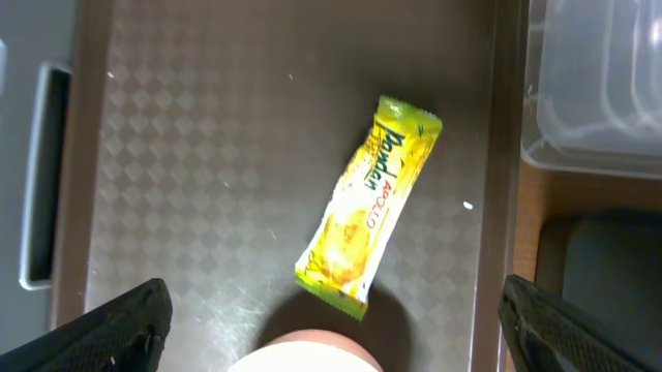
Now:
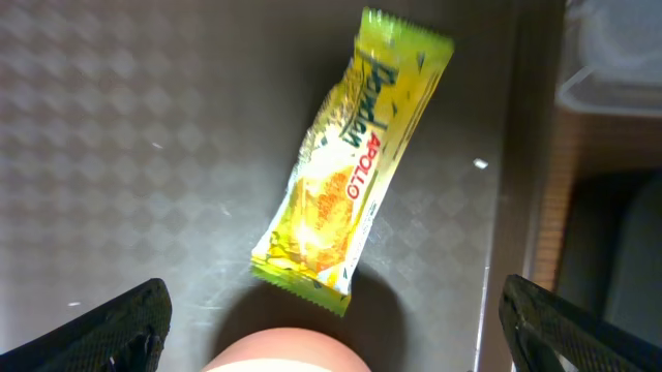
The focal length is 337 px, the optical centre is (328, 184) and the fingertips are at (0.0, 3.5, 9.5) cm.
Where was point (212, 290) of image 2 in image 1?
[259, 298]
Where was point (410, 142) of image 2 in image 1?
[413, 187]
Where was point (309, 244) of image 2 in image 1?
[336, 262]
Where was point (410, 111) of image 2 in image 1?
[413, 165]
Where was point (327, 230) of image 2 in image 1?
[350, 252]
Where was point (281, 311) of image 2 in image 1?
[312, 316]
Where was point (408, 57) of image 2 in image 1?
[411, 127]
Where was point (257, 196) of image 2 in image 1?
[298, 225]
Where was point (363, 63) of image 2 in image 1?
[380, 131]
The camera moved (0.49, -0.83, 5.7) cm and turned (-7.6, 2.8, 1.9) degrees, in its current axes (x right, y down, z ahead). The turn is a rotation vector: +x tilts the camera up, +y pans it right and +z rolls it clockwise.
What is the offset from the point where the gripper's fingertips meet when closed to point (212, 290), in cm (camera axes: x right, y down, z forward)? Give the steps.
In image 1: (259, 298)
Lens distortion: small
Corrected for the turn = (259, 298) rotated by (7.6, -2.8, -1.9) degrees = (247, 253)
Shift in y = 253 − 290 = -37 px
Pixels from centre = 253 − 184 = 69 px
Depth = (focal length × move down − pixels from centre × move ahead) ÷ shift = (337 × (-0.83) − 69 × 5.7) ÷ (-37) = (-279.71 − 393.3) ÷ (-37) = -673.01 ÷ (-37) = 18.2 cm
Right of the camera = (x − centre x) × depth ÷ focal length = (212 − 328) × 18.2 ÷ 337 = -6.3 cm
Down from the camera = (y − centre y) × depth ÷ focal length = (290 − 184) × 18.2 ÷ 337 = 5.7 cm
From the fingertips = (right, down, depth) − fingertips = (-6.3, 5.7, 18.2) − (0.0, 3.5, 9.5) = (-6.3, 2.2, 8.7) cm
Between the fingers? no
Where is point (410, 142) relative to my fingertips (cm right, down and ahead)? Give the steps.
In image 1: (413, 187)
Lens distortion: small
Corrected for the turn = (413, 187) rotated by (7.6, -2.8, -1.9) degrees = (396, 140)
Shift in x = 396 − 410 = -14 px
Pixels from centre = 396 − 328 = 68 px
Depth = (focal length × move right − pixels from centre × move ahead) ÷ shift = (337 × 0.49 − 68 × 5.7) ÷ (-14) = (165.13 − 387.6) ÷ (-14) = -222.47 ÷ (-14) = 15.9 cm
Right of the camera = (x − centre x) × depth ÷ focal length = (410 − 328) × 15.9 ÷ 337 = 3.9 cm
Down from the camera = (y − centre y) × depth ÷ focal length = (142 − 184) × 15.9 ÷ 337 = -2.0 cm
From the fingertips = (right, down, depth) − fingertips = (3.9, -2.0, 15.9) − (0.0, 3.5, 9.5) = (3.9, -5.5, 6.4) cm
Between the fingers? no
